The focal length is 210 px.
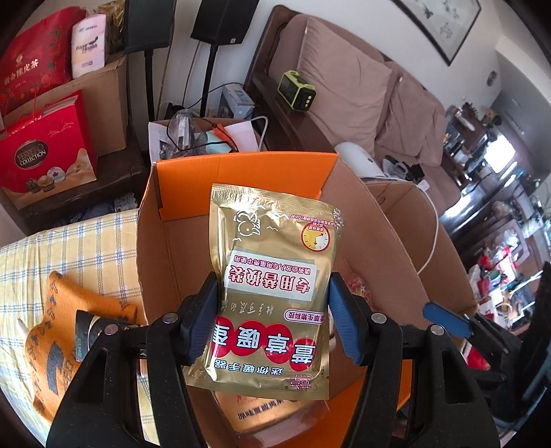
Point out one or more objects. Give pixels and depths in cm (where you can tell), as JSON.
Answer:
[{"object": "checked tablecloth", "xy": [69, 248]}, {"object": "gold foil pouch", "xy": [272, 276], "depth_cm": 10.5}, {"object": "orange-flapped cardboard box", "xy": [241, 176], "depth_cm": 23.0}, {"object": "orange patterned cloth", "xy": [69, 345]}]

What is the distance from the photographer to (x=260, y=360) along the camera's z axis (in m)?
0.09

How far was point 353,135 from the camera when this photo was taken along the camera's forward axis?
79.4 cm

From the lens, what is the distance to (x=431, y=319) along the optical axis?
0.469ft

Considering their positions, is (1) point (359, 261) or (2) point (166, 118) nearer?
(1) point (359, 261)

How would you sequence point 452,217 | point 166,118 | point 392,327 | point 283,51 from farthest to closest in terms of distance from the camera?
1. point 452,217
2. point 166,118
3. point 283,51
4. point 392,327

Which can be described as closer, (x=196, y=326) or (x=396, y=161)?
(x=196, y=326)

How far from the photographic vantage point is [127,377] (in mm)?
47

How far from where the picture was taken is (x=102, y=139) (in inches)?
15.92

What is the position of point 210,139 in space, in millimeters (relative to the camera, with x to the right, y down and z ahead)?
(-172, -228, 536)

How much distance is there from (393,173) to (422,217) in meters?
0.54

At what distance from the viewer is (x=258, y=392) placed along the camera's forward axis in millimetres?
89

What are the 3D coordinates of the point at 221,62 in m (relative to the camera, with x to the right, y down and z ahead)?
(-0.214, -0.663, 0.679)

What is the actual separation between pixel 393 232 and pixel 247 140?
1.745ft

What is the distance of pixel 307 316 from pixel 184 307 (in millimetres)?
61

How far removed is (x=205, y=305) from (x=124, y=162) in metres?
0.57

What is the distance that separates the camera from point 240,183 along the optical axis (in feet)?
0.78

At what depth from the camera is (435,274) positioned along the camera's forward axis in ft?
1.20
